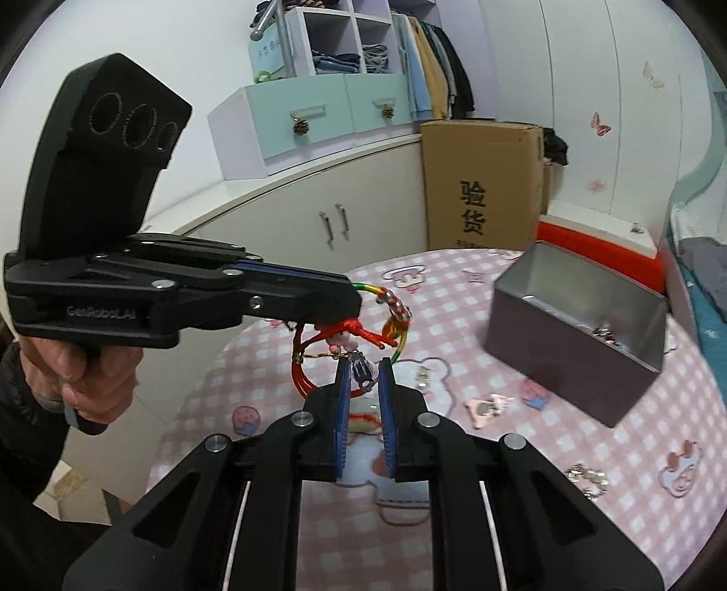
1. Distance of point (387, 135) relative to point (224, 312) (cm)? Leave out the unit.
113
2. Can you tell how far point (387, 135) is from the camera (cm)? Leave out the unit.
99
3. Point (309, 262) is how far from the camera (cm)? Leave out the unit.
82
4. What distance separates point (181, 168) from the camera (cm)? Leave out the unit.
83
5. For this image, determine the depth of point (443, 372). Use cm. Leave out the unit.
21
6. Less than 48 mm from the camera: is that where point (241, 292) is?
No
